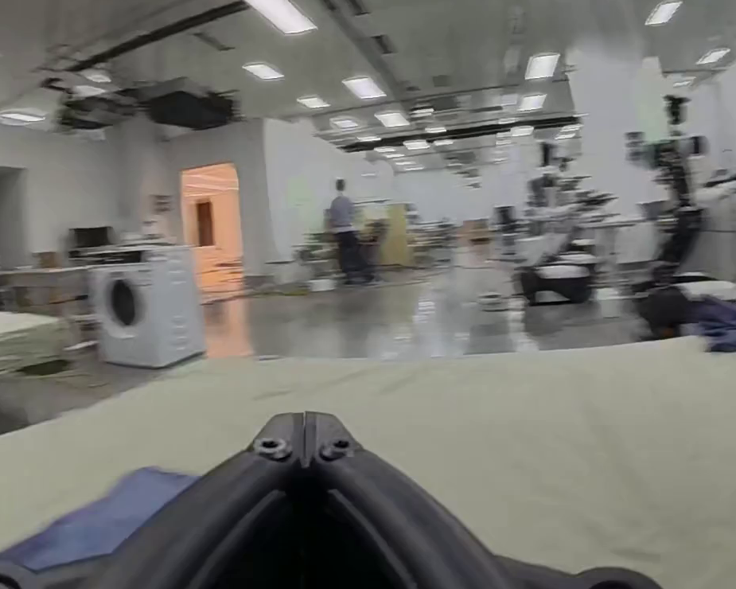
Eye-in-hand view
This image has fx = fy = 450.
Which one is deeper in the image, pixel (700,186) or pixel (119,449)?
Pixel (700,186).

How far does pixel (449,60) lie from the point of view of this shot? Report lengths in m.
7.88m.

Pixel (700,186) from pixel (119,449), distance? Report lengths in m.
3.03m.

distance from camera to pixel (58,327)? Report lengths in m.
1.49m.

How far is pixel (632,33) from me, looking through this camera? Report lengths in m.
5.05m.

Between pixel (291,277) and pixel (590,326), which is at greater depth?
Pixel (291,277).

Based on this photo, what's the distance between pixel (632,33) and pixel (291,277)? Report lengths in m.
6.45m.

